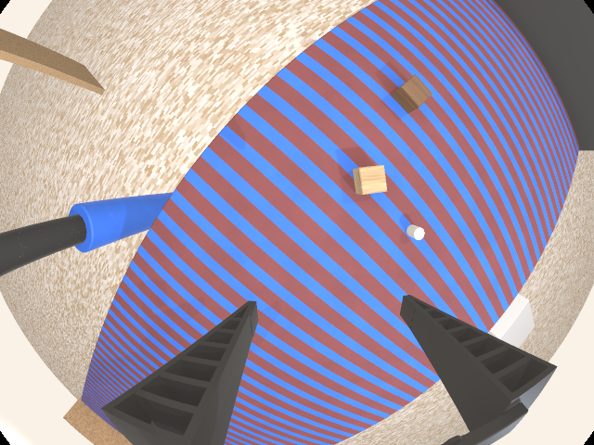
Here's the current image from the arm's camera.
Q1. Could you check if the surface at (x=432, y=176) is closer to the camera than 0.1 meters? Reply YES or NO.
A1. NO.

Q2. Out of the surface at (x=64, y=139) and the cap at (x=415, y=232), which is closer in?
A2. The cap at (x=415, y=232).

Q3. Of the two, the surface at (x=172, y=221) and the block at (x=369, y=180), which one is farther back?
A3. The surface at (x=172, y=221).

